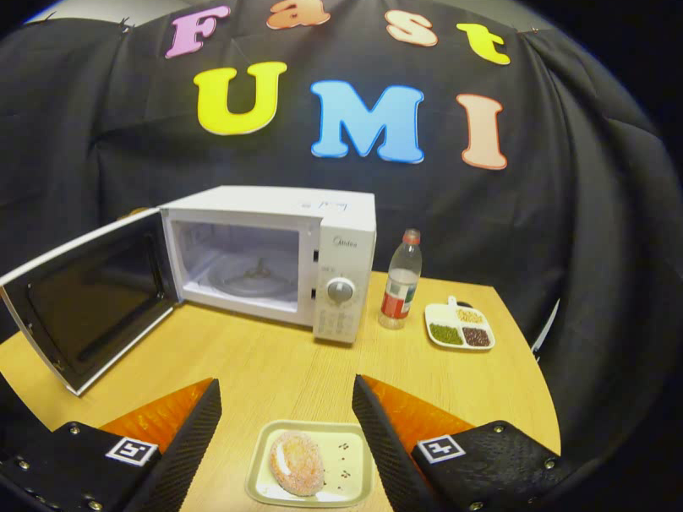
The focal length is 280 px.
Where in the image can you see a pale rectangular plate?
(311, 476)

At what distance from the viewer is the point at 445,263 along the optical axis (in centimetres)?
84.9

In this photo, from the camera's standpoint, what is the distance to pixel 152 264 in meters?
0.42

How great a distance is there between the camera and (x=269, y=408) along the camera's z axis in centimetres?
31.6

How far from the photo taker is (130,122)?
632 millimetres

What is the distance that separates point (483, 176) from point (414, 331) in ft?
1.94

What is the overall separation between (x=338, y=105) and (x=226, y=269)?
63.6cm

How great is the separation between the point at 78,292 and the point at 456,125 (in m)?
1.03

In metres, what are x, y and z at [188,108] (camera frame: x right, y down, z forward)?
(-0.487, -0.596, 0.692)

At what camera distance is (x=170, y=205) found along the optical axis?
449 mm

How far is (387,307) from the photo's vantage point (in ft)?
1.75

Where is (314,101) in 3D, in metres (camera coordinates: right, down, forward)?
(-0.056, -0.540, 0.709)

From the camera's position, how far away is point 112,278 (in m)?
0.33

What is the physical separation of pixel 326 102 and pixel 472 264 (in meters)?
0.73

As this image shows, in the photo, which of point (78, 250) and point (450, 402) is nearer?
point (78, 250)

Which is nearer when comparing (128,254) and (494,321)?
(128,254)

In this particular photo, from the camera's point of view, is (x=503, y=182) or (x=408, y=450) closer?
(x=408, y=450)

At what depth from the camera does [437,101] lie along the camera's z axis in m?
0.68
